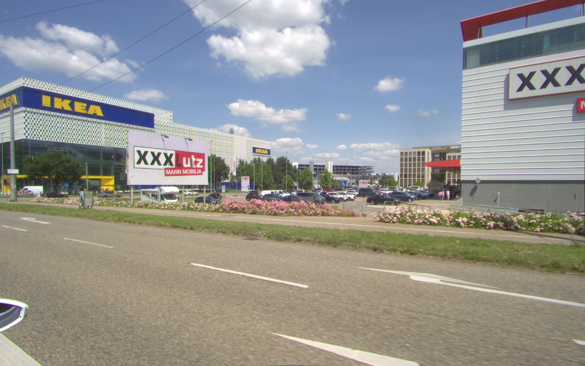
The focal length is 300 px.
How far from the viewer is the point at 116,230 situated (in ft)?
36.7

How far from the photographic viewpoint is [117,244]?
835 centimetres

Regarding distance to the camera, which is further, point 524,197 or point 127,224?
point 524,197

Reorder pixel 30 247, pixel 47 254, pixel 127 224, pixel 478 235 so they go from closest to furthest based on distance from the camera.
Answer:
1. pixel 47 254
2. pixel 30 247
3. pixel 478 235
4. pixel 127 224

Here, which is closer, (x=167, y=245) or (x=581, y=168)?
(x=167, y=245)

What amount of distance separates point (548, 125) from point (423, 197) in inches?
784

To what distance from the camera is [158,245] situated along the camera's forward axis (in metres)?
8.33

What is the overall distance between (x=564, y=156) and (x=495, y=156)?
7924 millimetres

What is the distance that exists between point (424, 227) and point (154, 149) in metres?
22.6

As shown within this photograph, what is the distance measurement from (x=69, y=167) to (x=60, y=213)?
76.3 meters

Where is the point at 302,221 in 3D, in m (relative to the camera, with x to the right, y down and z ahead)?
(0.43, 1.37, 13.09)

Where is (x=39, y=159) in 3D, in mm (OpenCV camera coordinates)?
(-63914, -7153, 75341)

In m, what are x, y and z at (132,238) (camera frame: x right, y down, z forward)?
(-5.01, 1.50, 9.33)

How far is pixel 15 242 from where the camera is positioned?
8.64 metres

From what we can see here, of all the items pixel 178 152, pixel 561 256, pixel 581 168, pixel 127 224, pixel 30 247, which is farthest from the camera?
pixel 581 168

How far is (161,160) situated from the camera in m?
26.2

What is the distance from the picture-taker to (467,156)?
47.9 metres

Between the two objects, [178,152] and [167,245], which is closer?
[167,245]

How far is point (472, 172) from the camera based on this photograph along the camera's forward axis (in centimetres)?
4760

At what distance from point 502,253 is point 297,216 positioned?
34.8 feet

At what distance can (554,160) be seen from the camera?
42.1 metres

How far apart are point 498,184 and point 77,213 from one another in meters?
52.5

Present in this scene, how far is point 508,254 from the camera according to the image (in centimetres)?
646
